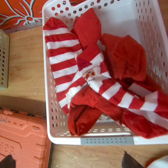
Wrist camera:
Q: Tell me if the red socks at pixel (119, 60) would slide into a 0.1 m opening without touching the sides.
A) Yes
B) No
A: A
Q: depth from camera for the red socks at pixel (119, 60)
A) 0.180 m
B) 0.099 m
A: A
